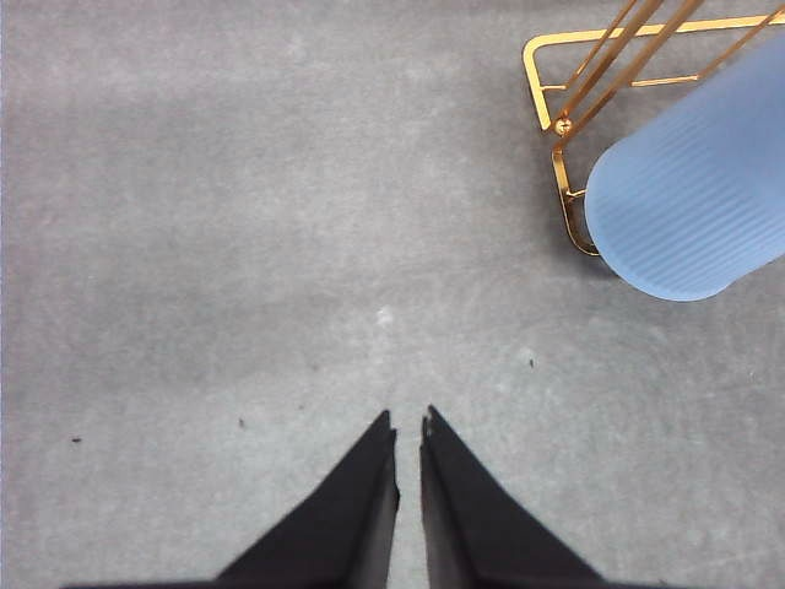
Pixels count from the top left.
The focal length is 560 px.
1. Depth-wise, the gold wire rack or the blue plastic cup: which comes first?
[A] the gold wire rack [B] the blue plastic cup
[B] the blue plastic cup
